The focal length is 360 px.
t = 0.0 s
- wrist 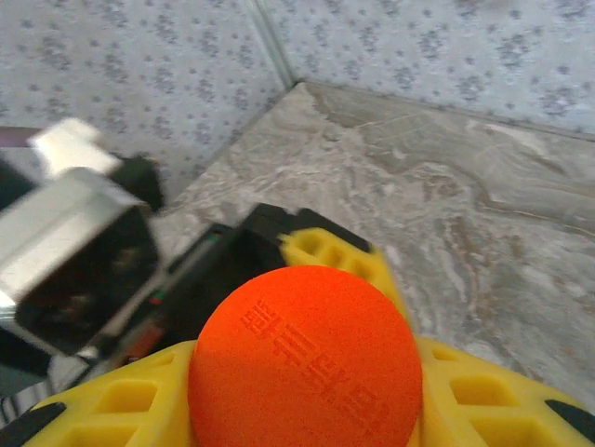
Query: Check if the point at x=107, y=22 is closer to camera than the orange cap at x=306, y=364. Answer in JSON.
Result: {"value": false}
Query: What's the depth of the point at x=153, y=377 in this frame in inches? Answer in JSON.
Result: {"value_in": 2.8}
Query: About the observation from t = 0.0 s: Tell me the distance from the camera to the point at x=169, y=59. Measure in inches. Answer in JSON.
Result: {"value_in": 26.3}
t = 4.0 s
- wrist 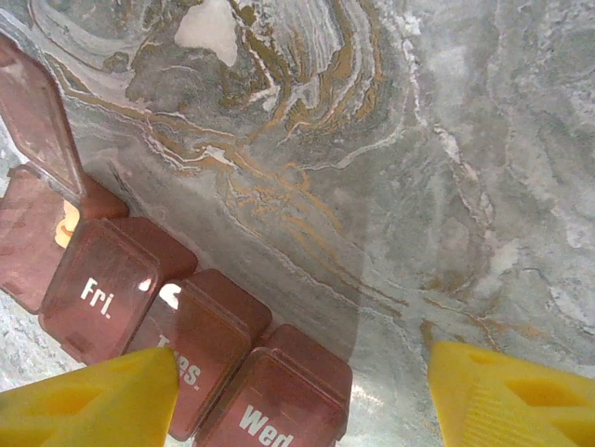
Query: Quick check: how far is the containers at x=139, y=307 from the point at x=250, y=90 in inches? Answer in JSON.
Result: {"value_in": 2.7}
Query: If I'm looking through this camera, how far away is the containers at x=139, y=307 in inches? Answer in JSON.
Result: {"value_in": 3.8}
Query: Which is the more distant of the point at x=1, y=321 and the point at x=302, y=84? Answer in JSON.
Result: {"value": "point at x=1, y=321"}
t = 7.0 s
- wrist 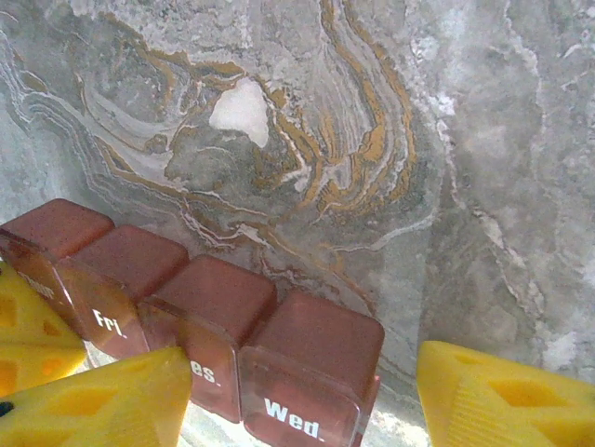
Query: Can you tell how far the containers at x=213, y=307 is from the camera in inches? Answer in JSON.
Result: {"value_in": 3.4}
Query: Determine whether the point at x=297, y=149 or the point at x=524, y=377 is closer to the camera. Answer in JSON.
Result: {"value": "point at x=524, y=377"}
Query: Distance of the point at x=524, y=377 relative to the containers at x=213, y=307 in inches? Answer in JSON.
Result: {"value_in": 2.6}
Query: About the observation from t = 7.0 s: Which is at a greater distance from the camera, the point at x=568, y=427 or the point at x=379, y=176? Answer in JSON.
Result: {"value": "point at x=379, y=176"}
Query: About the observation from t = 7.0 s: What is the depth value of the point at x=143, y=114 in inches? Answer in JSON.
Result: {"value_in": 4.9}
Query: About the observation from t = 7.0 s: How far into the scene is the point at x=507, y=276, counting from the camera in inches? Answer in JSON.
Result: {"value_in": 3.5}
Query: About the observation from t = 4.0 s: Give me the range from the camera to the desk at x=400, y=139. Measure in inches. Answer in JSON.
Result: {"value_in": 3.8}
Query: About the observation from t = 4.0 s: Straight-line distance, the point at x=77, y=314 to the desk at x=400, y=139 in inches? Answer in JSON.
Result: {"value_in": 4.0}
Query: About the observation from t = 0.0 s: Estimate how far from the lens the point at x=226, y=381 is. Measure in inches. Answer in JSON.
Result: {"value_in": 2.8}
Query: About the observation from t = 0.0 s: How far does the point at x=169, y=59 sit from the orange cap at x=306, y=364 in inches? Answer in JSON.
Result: {"value_in": 28.4}
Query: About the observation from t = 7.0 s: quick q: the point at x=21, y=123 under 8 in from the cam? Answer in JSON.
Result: {"value": true}
